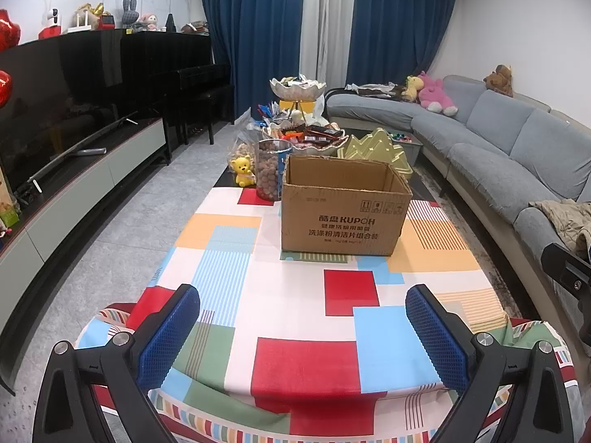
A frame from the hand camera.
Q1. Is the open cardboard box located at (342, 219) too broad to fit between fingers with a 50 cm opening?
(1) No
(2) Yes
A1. (1) No

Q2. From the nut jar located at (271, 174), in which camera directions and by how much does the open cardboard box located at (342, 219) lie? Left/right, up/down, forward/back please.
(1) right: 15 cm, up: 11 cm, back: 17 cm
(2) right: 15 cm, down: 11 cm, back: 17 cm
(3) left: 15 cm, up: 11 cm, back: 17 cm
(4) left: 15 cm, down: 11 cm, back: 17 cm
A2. (2) right: 15 cm, down: 11 cm, back: 17 cm

